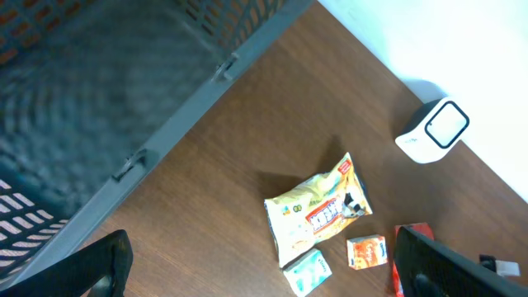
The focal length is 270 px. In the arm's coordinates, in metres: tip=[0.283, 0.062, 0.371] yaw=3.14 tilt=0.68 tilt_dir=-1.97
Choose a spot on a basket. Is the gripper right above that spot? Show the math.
Basket: at (120, 67)
Where the gripper would land: (197, 202)
Offset right in the image: about -0.132 m
Offset up in the image: about 0.213 m
Image right, in the arm's axes = (cos(yaw), sin(yaw)) = (cos(3.14), sin(3.14)) = (-1.000, 0.002)
Image up, in the arm's axes = (-sin(yaw), cos(yaw)) = (-0.002, -1.000)
Move = offset right * image right + offset up * image up = -0.132 * (-1.000, 0.002) + 0.213 * (-0.002, -1.000) = (0.132, -0.213) m
New position = tip + move = (0.283, 0.062) + (0.132, -0.213) = (0.415, -0.151) m
Distance to move = sqrt(0.132^2 + (-0.213)^2) = 0.251 m
Lined up (within 0.02 m)? 0.251 >= 0.02, so no
